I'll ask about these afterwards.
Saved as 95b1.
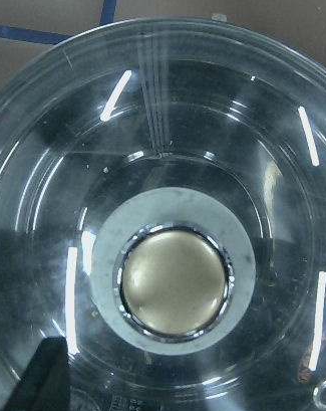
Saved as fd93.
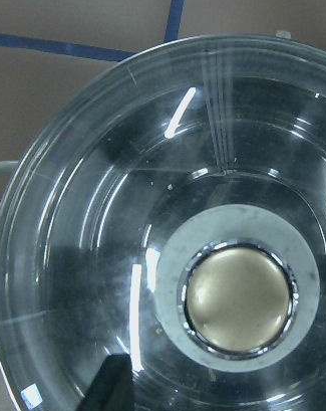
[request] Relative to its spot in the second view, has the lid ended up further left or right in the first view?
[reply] left
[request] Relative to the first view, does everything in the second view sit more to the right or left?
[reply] right
